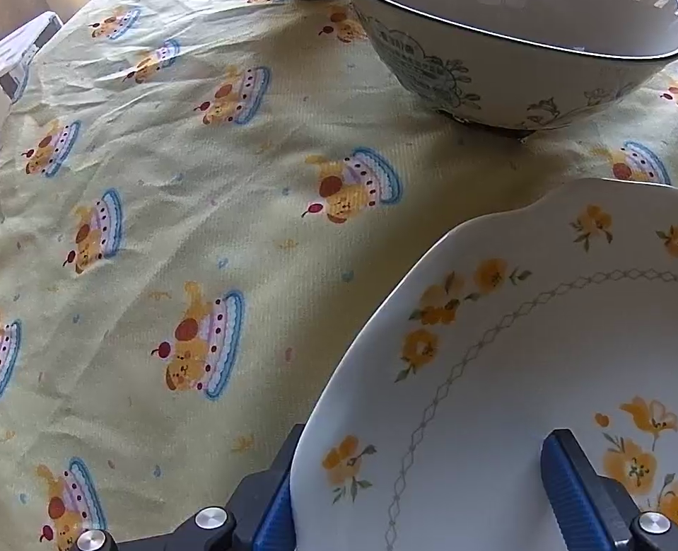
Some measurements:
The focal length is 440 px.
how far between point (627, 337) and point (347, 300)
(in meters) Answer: I get 0.092 m.
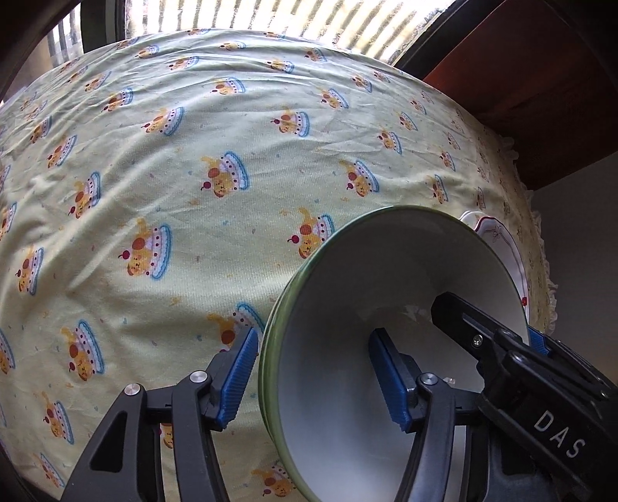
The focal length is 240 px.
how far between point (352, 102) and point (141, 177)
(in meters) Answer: I get 0.238 m.
